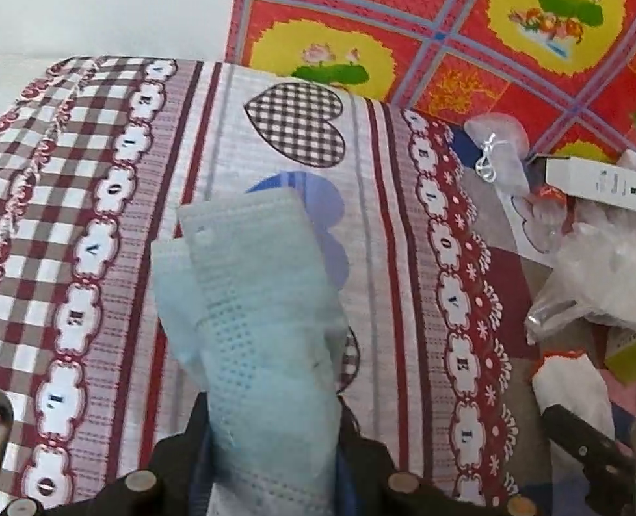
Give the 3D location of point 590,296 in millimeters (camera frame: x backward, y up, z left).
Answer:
(-225, -19, -186)

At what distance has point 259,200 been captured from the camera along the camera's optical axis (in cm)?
11.8

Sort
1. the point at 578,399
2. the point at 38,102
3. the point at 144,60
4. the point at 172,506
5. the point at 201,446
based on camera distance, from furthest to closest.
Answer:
1. the point at 144,60
2. the point at 38,102
3. the point at 578,399
4. the point at 201,446
5. the point at 172,506

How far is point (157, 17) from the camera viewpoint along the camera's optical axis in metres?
0.245

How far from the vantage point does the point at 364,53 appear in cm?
27.6

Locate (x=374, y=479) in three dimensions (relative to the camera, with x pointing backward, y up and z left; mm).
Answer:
(-78, -48, -14)

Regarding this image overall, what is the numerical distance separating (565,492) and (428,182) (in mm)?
227

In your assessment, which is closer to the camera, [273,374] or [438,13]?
[273,374]

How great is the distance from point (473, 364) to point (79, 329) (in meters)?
0.205

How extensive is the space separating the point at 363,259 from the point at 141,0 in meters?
0.246

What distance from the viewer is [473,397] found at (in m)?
0.197

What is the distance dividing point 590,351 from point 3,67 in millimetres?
551

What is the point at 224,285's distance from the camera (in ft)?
0.341

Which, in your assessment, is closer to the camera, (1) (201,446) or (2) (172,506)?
(2) (172,506)

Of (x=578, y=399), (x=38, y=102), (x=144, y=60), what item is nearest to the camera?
(x=578, y=399)

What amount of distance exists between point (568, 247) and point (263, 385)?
270 millimetres

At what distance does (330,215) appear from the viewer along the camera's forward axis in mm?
231

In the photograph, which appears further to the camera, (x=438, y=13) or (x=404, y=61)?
(x=404, y=61)

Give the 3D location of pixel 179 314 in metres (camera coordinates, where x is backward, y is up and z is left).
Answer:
(-0.106, -0.016, 0.039)

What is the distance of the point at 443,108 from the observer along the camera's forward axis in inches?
12.45

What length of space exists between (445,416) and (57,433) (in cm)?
18.4

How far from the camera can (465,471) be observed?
0.173m

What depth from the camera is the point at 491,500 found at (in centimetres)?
16.8
